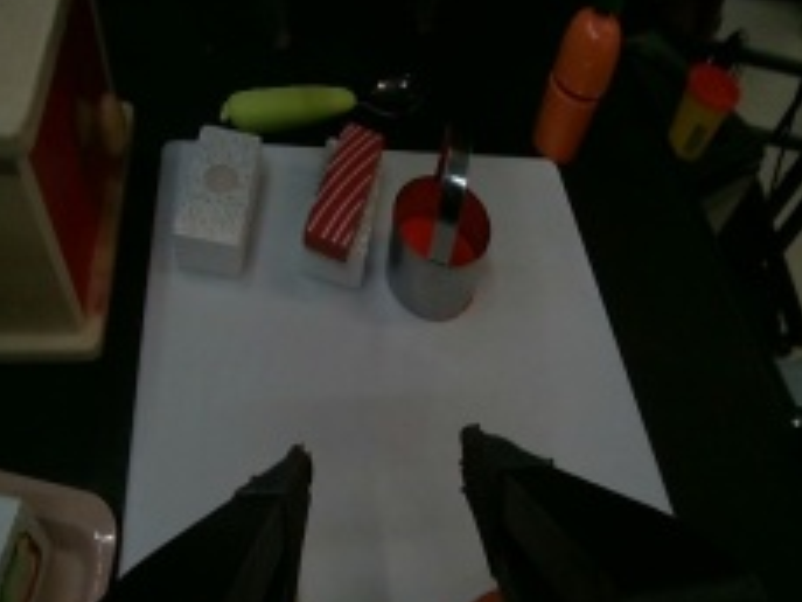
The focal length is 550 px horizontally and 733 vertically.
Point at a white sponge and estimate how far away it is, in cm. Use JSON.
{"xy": [215, 204], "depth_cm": 30.9}
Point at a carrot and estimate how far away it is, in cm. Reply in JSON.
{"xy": [583, 71], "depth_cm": 37.1}
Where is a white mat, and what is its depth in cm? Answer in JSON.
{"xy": [383, 414], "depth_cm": 29.6}
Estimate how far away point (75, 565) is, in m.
0.24
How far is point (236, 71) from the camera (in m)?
0.40
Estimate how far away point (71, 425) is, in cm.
26.6
